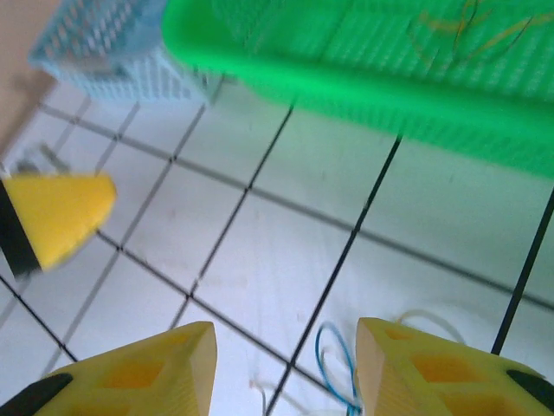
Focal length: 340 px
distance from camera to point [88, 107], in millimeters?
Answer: around 440 mm
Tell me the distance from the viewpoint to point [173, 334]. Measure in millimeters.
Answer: around 82 mm
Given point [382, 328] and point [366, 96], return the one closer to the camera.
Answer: point [382, 328]
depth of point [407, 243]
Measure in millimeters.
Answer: around 223 mm
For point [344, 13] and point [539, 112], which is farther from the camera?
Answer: point [344, 13]
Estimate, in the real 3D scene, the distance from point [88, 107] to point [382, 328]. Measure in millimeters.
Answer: around 477 mm
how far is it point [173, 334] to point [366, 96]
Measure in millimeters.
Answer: around 132 mm
